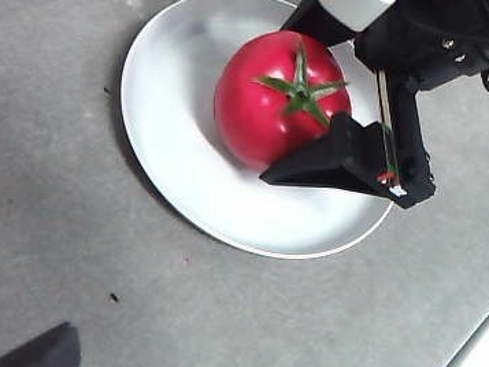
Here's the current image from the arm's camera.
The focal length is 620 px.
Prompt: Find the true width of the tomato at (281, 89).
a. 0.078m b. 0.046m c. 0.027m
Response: a

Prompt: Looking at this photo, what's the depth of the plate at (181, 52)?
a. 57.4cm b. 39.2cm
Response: b

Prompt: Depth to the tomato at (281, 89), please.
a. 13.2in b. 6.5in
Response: a

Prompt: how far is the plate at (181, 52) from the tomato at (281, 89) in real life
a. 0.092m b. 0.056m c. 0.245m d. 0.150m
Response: a

